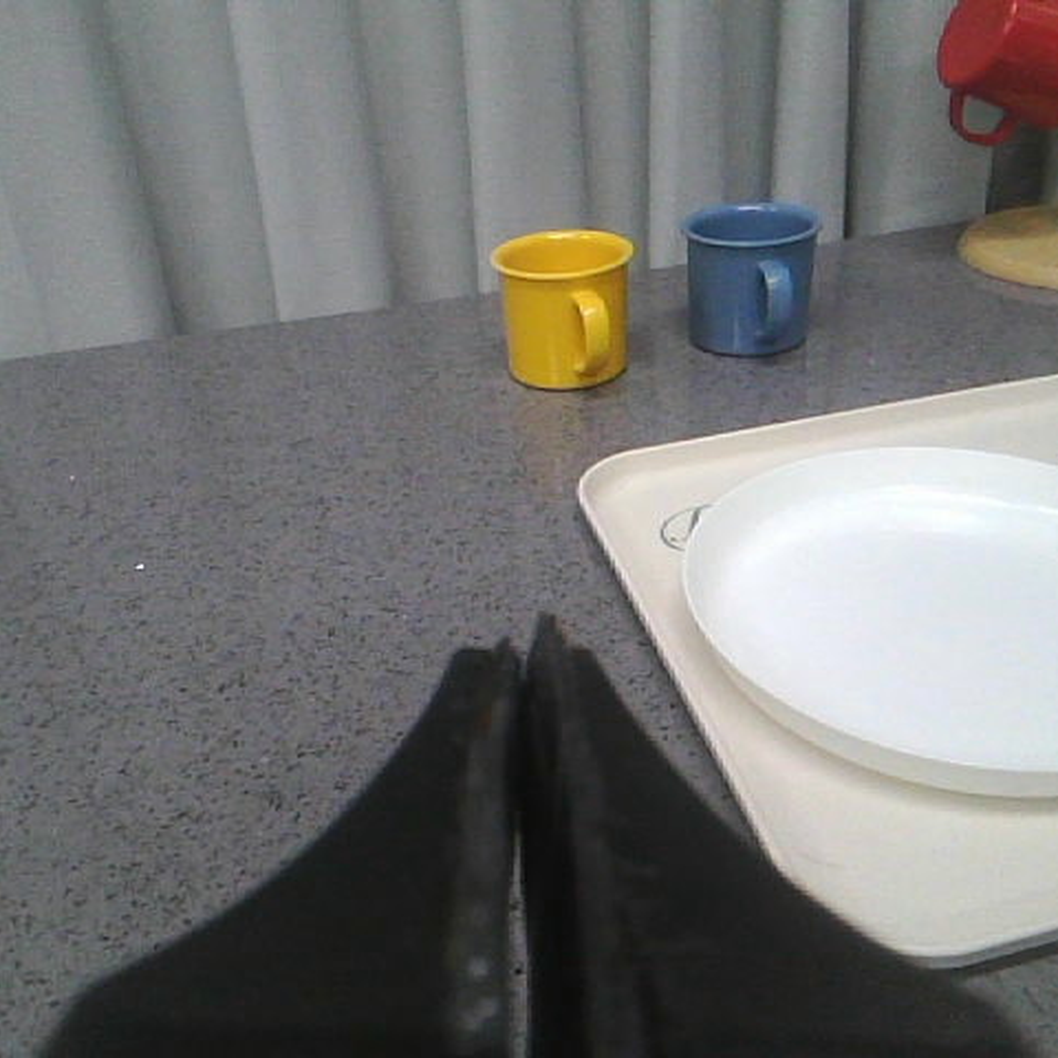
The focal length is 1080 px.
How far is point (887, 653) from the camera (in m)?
0.38
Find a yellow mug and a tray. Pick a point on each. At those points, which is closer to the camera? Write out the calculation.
Yellow mug: at (563, 276), depth ≈ 56.0 cm
Tray: at (955, 880), depth ≈ 29.5 cm
Compare the depths: 29.5 < 56.0
Answer: tray
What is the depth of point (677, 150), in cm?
73.7
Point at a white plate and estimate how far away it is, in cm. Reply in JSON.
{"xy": [979, 622], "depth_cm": 38.8}
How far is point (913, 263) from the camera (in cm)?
74.1
